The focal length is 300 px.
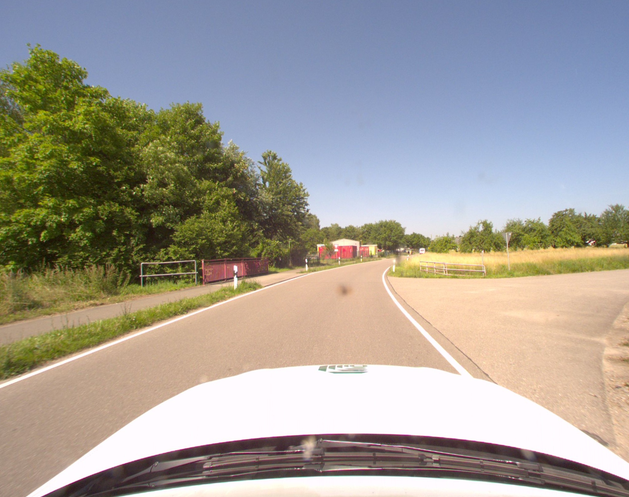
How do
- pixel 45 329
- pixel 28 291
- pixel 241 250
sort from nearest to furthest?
pixel 45 329, pixel 28 291, pixel 241 250

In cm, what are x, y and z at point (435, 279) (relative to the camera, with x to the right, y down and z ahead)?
(714, 178, 1707)

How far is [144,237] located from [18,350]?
539 inches

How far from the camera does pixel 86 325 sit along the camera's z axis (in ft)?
21.0

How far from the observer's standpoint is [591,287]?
34.6 feet

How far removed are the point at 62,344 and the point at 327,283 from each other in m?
11.0

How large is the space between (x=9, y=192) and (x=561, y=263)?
134ft

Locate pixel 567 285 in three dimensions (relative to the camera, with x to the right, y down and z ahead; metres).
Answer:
(10.43, 1.51, 11.53)

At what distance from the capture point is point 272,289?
514 inches

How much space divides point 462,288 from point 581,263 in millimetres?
26000

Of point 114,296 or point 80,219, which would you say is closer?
point 114,296

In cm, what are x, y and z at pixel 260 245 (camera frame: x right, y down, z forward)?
(-518, -31, 2996)

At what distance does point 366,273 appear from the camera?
23041mm

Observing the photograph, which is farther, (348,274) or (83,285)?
(348,274)

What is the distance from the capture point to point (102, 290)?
36.5 ft

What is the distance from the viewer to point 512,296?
936cm

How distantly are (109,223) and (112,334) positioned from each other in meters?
13.4

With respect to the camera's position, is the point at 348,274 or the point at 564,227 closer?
the point at 348,274

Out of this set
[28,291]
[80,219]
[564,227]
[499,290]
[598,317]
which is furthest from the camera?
[564,227]

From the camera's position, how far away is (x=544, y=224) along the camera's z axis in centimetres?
5874

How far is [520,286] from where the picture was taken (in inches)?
472

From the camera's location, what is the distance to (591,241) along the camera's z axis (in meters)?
57.3

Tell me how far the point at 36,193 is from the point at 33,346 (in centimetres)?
1838
